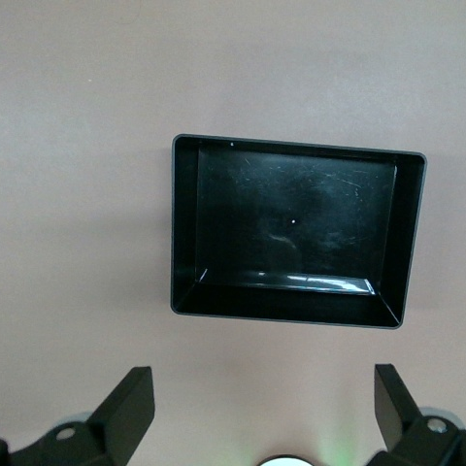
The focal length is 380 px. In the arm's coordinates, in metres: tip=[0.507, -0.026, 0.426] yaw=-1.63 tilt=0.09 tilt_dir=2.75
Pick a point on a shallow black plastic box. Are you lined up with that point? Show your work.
Shallow black plastic box: at (291, 232)
Going straight down, the gripper lands at: (287, 217)
Gap right in the image ~ 0.006 m
Gap up in the image ~ -0.025 m
Image right, in the arm's axes = (cos(yaw), sin(yaw)) = (cos(-1.63), sin(-1.63)) = (-0.059, -0.998)
Image up, in the arm's axes = (-sin(yaw), cos(yaw)) = (0.998, -0.059)
Move = gap right * image right + gap up * image up = 0.006 * (-0.059, -0.998) + (-0.025) * (0.998, -0.059) = (-0.025, -0.005) m
Target = tip + move = (0.507, -0.026) + (-0.025, -0.005) = (0.482, -0.031) m
Distance to move = sqrt((-0.025)**2 + (-0.005)**2) = 0.025 m
Lined up (within 0.02 m)? 0.025 >= 0.02, so no
